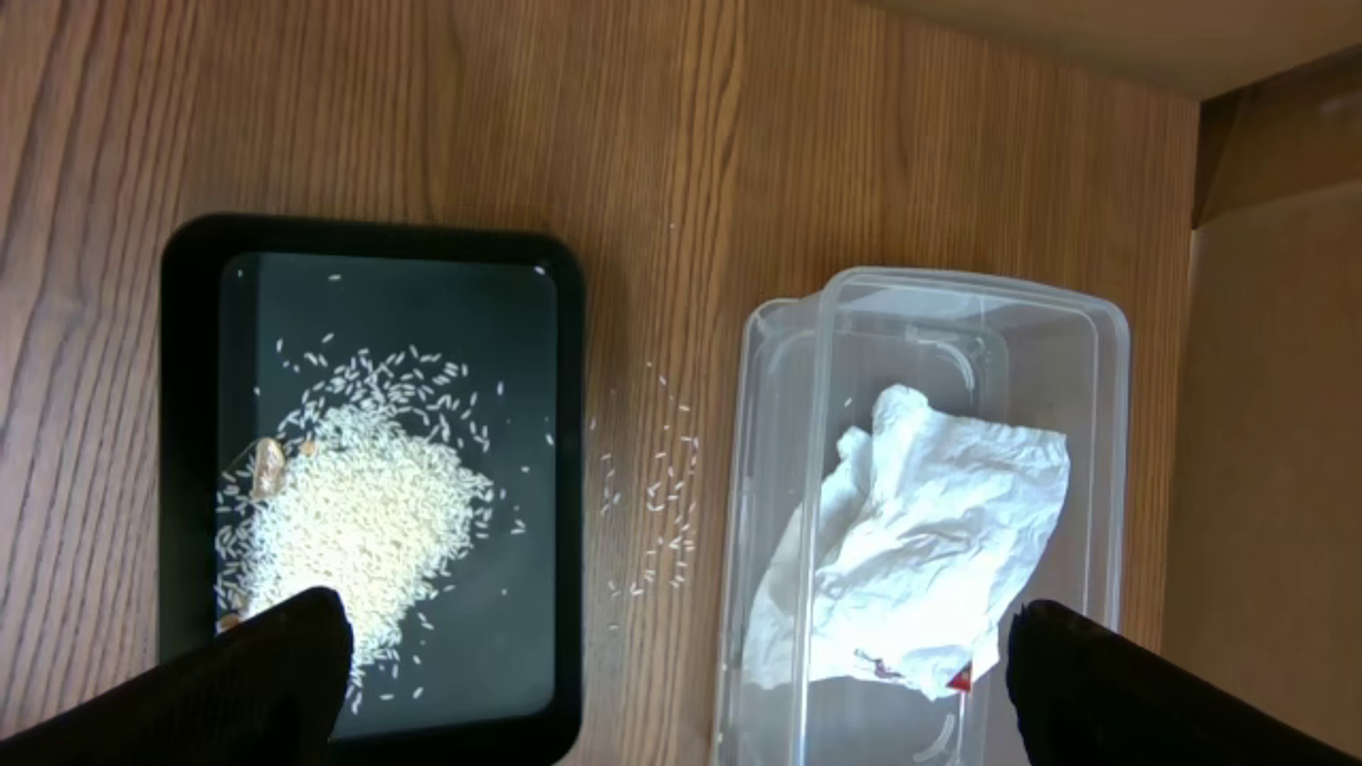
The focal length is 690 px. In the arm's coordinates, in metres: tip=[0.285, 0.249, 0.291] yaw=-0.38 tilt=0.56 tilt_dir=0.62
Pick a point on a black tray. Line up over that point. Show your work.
Black tray: at (471, 294)
Going straight down, the gripper lands at: (507, 450)
Offset right in the picture ~ -0.020 m
Offset up in the picture ~ 0.085 m
Picture right, in the arm's axes = (cos(yaw), sin(yaw)) = (cos(-0.38), sin(-0.38)) = (0.929, -0.371)
Picture up, in the arm's axes = (-sin(yaw), cos(yaw)) = (0.371, 0.929)
Move = offset right * picture right + offset up * picture up = -0.020 * (0.929, -0.371) + 0.085 * (0.371, 0.929) = (0.013, 0.086) m
Goal = tip + move = (0.285, 0.249) + (0.013, 0.086) = (0.298, 0.335) m
Distance to move = sqrt(0.013**2 + 0.086**2) = 0.087 m
Lined up to begin with (within 0.02 m)? 0.087 >= 0.02, so no
